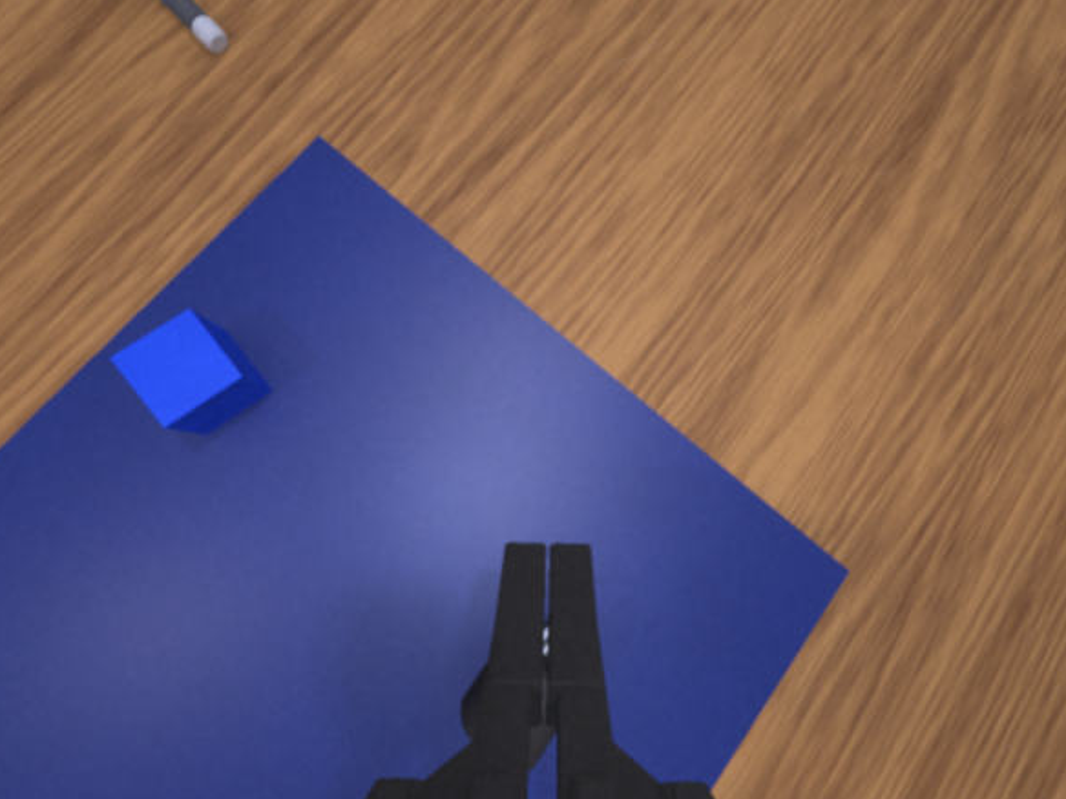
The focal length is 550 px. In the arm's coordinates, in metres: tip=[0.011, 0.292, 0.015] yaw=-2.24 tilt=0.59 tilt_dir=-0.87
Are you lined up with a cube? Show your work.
Cube: pixel (192, 374)
Spot straight below the gripper: (525, 539)
Error right in the image ~ -0.105 m
Error up in the image ~ 0.051 m
Image right, in the arm's axes = (cos(yaw), sin(yaw)) = (cos(-2.24), sin(-2.24)) = (-0.620, -0.784)
Image up, in the arm's axes = (-sin(yaw), cos(yaw)) = (0.784, -0.620)
Move = error right * image right + error up * image up = -0.105 * (-0.620, -0.784) + 0.051 * (0.784, -0.620) = (0.105, 0.051) m
New position = tip + move = (0.011, 0.292) + (0.105, 0.051) = (0.116, 0.343) m
Length of the move = sqrt(0.105**2 + 0.051**2) = 0.117 m
Lined up (within 0.02 m)? 0.117 >= 0.02, so no
